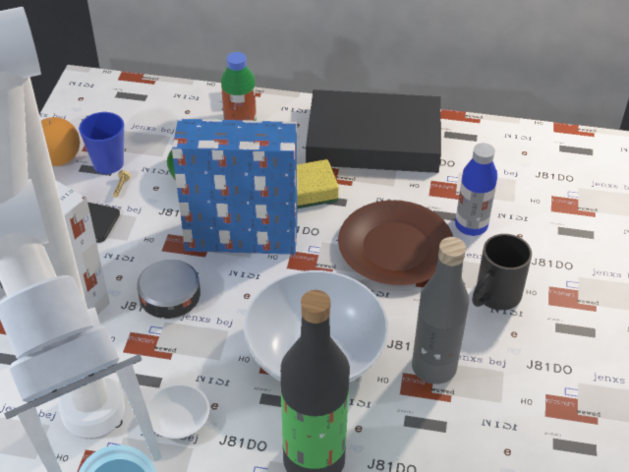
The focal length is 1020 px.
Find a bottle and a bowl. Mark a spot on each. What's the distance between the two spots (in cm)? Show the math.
Bottle: at (441, 317), depth ~ 122.3 cm
Bowl: at (178, 410), depth ~ 128.8 cm
Gap across the image ~ 34.8 cm
Depth gap = 128.8 - 122.3 = 6.5 cm
Distance = sqrt(gap across the image**2 + depth gap**2) = sqrt(34.8**2 + 6.5**2) = 35.4 cm
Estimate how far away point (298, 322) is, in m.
1.39
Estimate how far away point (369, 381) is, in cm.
132.6
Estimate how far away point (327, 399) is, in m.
1.09
